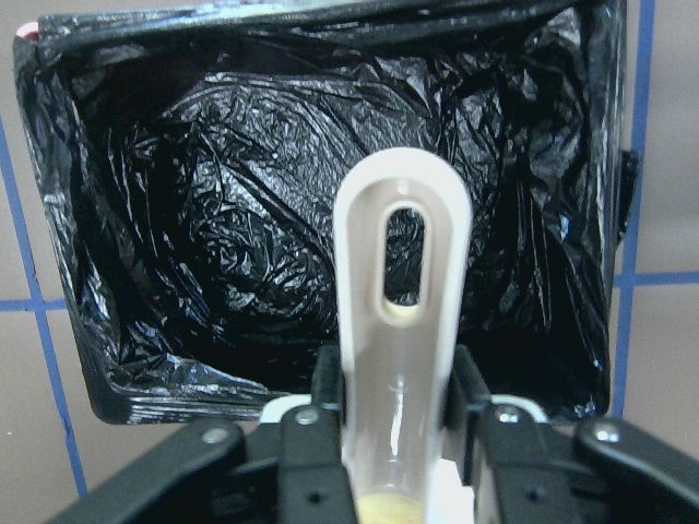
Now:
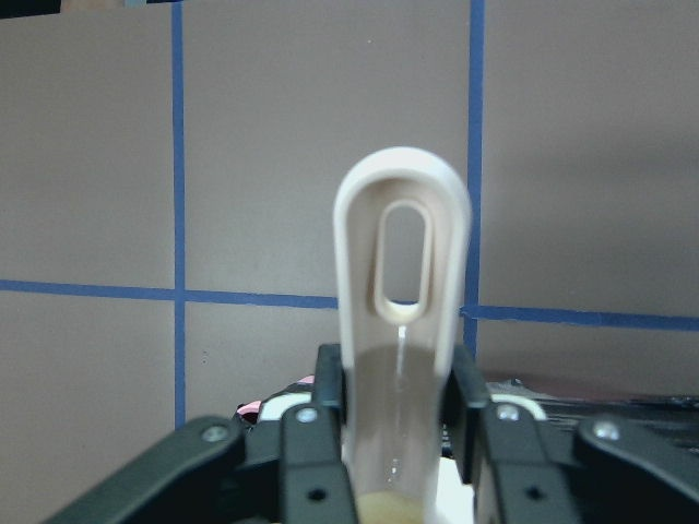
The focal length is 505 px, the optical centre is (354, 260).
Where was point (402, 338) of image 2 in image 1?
moved
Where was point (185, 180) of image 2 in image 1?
out of view
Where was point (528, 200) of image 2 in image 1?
out of view
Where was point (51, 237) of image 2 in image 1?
out of view
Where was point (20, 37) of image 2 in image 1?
out of view
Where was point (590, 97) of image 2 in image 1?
out of view
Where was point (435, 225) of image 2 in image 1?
moved
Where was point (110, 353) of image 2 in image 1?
out of view
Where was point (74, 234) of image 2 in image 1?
out of view
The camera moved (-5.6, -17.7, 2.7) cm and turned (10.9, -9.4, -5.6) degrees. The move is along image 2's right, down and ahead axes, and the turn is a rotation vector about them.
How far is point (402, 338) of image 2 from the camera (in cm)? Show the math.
Match in image 1: it moved, so can't triangulate
Estimated depth ≈ 13.9 cm
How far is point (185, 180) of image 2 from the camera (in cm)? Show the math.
Match in image 1: out of view, so can't triangulate
Estimated depth ≈ 39.7 cm
